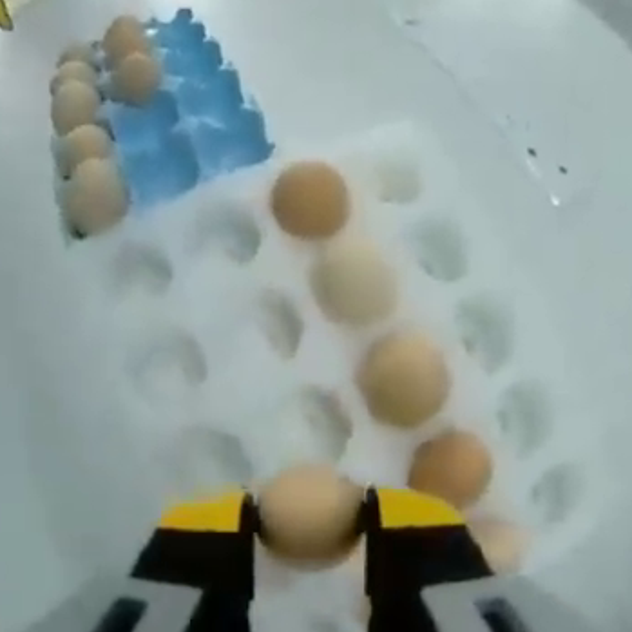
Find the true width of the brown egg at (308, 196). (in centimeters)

4.1 cm

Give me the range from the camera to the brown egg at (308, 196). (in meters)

0.183 m

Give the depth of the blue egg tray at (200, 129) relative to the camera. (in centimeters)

21.1 cm

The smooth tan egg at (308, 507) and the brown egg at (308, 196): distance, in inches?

5.6 in

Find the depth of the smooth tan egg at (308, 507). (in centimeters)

9.4 cm

